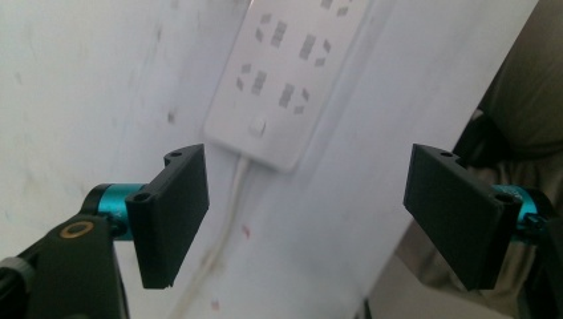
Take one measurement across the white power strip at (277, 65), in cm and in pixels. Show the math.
True size ≈ 8.7 cm
Edge pixels: (234, 46), (331, 88)
Size in the image = √((331 − 234)² + (88 − 46)²) = 106 px
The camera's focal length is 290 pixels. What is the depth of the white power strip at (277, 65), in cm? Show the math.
Depth = focal length × true size / size in the image = 290 × 8.7 / 106 = 23.8 cm
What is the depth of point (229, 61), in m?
0.238
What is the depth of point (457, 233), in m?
0.083
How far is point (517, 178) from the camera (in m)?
0.417
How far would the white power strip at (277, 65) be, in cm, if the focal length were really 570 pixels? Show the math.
Depth = focal length × true size / size in the image = 570 × 8.7 / 106 = 46.8 cm
